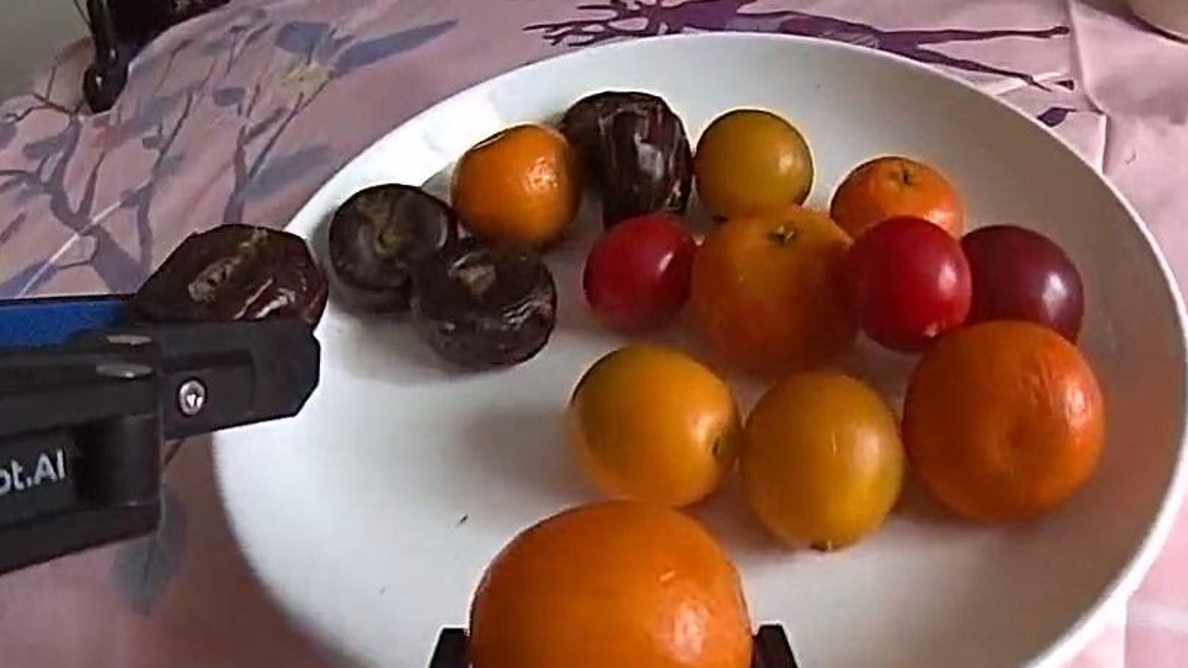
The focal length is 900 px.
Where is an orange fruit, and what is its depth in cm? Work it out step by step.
Position in the image: (611, 623)
Edge pixels: (468, 631), (751, 631)
Apparent size = 751 - 468 = 283 px
True size: about 3.7 cm
Depth = focal length * true size / apparent size = 900 * 3.7 / 283 = 11.8 cm
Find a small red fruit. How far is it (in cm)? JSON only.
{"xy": [902, 275], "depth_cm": 19.3}
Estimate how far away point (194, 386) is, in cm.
13.1
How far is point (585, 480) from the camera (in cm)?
22.3
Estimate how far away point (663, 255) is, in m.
0.24
